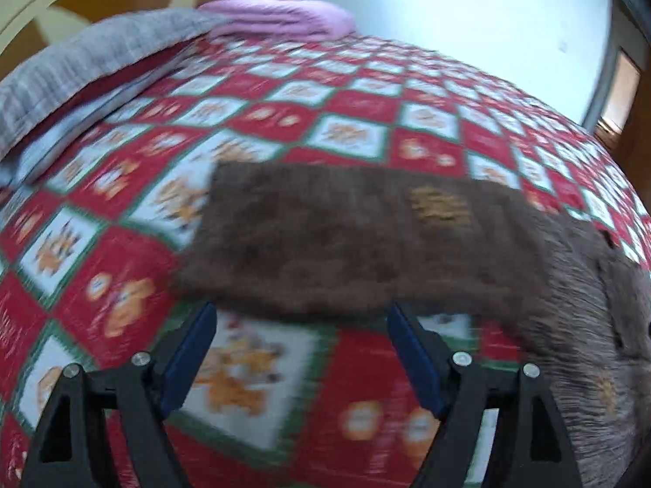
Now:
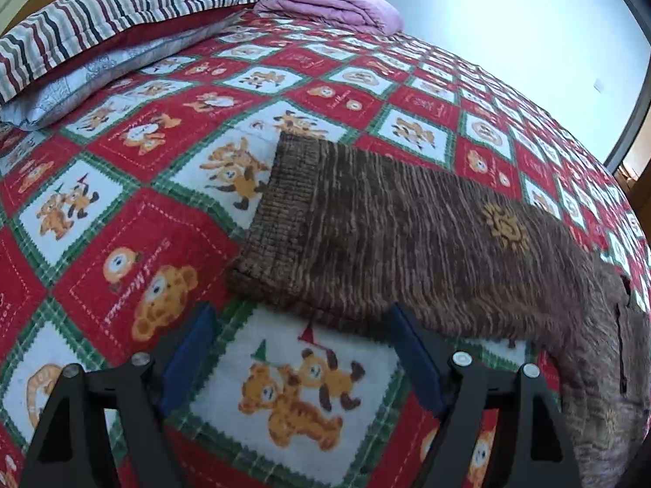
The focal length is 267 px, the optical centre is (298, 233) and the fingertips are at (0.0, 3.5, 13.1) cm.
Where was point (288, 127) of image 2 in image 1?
[226, 154]
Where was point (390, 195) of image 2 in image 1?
[310, 199]
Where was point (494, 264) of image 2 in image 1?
[421, 244]
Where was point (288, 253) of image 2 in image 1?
[215, 260]
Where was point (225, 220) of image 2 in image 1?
[172, 241]
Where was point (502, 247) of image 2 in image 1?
[433, 227]
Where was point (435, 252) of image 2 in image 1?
[352, 242]
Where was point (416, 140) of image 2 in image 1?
[348, 141]
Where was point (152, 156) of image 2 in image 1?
[117, 199]
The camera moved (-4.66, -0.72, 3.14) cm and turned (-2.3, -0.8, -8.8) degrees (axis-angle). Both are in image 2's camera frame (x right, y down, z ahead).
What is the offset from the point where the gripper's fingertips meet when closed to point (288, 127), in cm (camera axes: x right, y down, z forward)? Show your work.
Match in image 1: (226, 154)
Lens distortion: too large to triangulate
Estimated depth ≈ 21.3 cm
Right of the camera ≈ -0.9 cm
Down from the camera ≈ -9.0 cm
From the fingertips = (right, down, depth) − fingertips = (-0.9, -9.0, 21.3) − (0.0, 3.5, 13.1) = (-0.9, -12.5, 8.2) cm
Between the fingers? no
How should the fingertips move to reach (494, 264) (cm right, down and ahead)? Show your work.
Match in image 1: (421, 244)
Lens distortion: too large to triangulate
Estimated depth ≈ 15.0 cm
Right of the camera ≈ 13.7 cm
Down from the camera ≈ 2.2 cm
From the fingertips = (right, down, depth) − fingertips = (13.7, 2.2, 15.0) − (0.0, 3.5, 13.1) = (13.7, -1.3, 1.9) cm
Between the fingers? no
